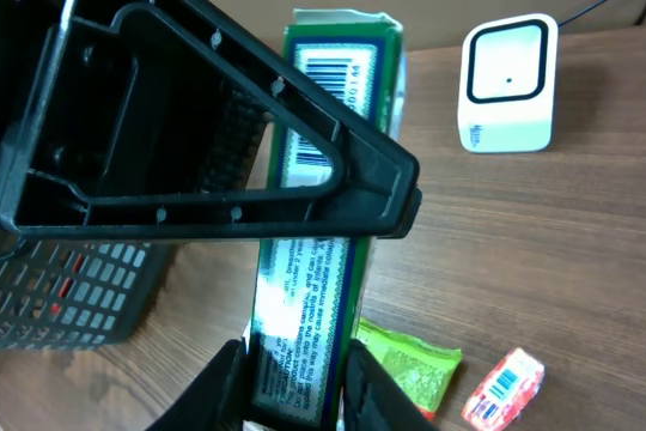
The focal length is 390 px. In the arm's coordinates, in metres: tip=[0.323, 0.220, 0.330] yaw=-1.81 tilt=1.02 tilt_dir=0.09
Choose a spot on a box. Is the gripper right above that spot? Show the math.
Box: at (310, 275)
Spot straight below the gripper: (293, 357)
Offset right in the picture ~ 0.013 m
Offset up in the picture ~ 0.014 m
Picture right, in the arm's axes = (cos(yaw), sin(yaw)) = (cos(-1.81), sin(-1.81)) = (-0.237, -0.972)
Picture up, in the arm's axes = (-sin(yaw), cos(yaw)) = (0.972, -0.237)
Move = offset right * picture right + offset up * picture up = 0.013 * (-0.237, -0.972) + 0.014 * (0.972, -0.237) = (0.011, -0.016) m
Target = tip + move = (0.323, 0.220) + (0.011, -0.016) = (0.334, 0.204) m
Length of the move = sqrt(0.011**2 + (-0.016)**2) = 0.019 m
Lined up (within 0.02 m)? 0.019 < 0.02, so yes
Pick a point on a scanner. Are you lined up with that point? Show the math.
Scanner: at (504, 83)
Spot straight below the gripper: (293, 357)
Offset right in the picture ~ 0.105 m
Offset up in the picture ~ 0.300 m
Picture right, in the arm's axes = (cos(yaw), sin(yaw)) = (cos(-1.81), sin(-1.81)) = (-0.237, -0.972)
Picture up, in the arm's axes = (-sin(yaw), cos(yaw)) = (0.972, -0.237)
Move = offset right * picture right + offset up * picture up = 0.105 * (-0.237, -0.972) + 0.300 * (0.972, -0.237) = (0.267, -0.173) m
Target = tip + move = (0.323, 0.220) + (0.267, -0.173) = (0.590, 0.047) m
Length of the move = sqrt(0.267**2 + (-0.173)**2) = 0.318 m
Lined up (within 0.02 m)? 0.318 >= 0.02, so no
